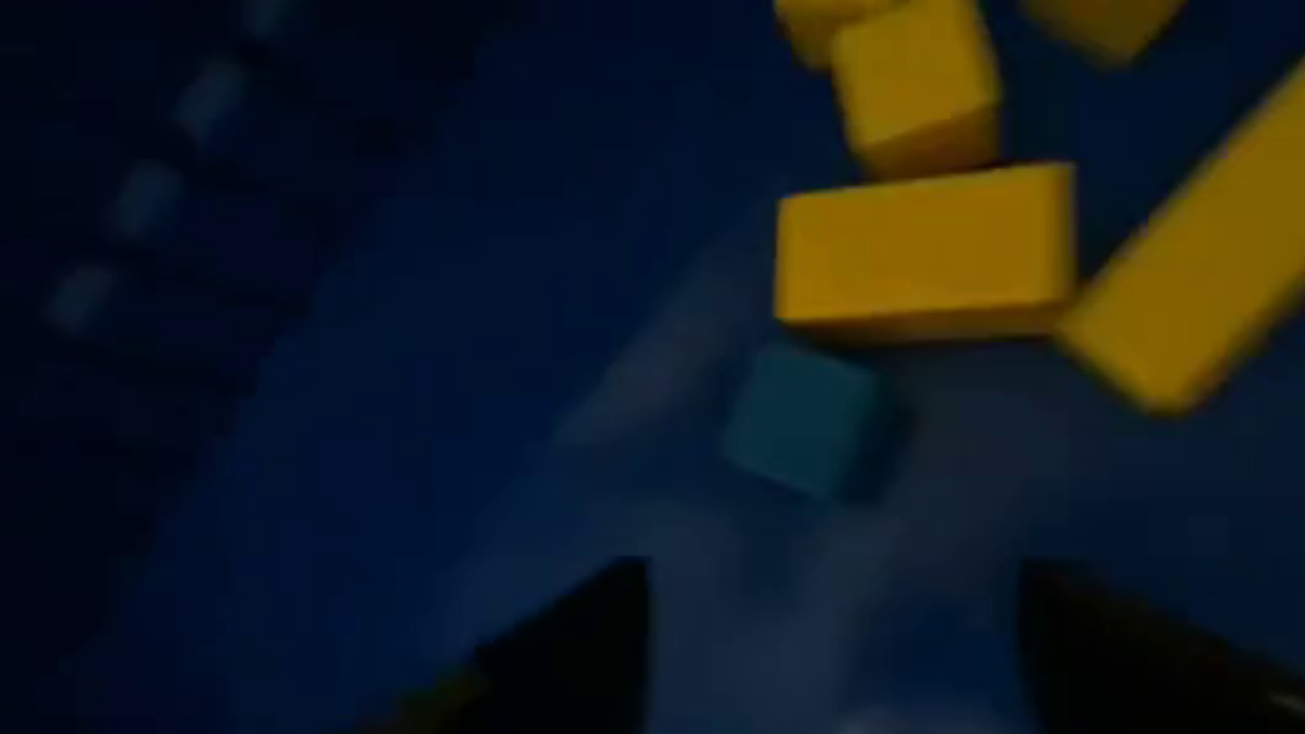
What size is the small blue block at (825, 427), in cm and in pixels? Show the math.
Actual size ≈ 3.7 cm
Edge pixels: (739, 394), (885, 451)
Size in the image = √((885 - 739)² + (451 - 394)²) = 157 px
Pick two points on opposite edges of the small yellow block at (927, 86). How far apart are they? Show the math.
Actual size ≈ 3.4 cm
Edge pixels: (841, 101), (995, 76)
Size in the image = √((995 - 841)² + (101 - 76)²) = 156 px
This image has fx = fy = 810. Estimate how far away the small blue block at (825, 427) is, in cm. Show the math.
Distance = focal length × actual size / size in the image = 810 × 3.7 / 157 = 19.1 cm
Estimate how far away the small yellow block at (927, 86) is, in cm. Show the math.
Distance = focal length × actual size / size in the image = 810 × 3.4 / 156 = 17.7 cm
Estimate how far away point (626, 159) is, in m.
0.23
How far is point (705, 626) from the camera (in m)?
0.20
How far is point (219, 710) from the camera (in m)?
0.24
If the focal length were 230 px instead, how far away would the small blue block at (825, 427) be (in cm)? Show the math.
Distance = focal length × actual size / size in the image = 230 × 3.7 / 157 = 5.4 cm
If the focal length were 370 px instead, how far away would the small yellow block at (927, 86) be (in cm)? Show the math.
Distance = focal length × actual size / size in the image = 370 × 3.4 / 156 = 8.1 cm
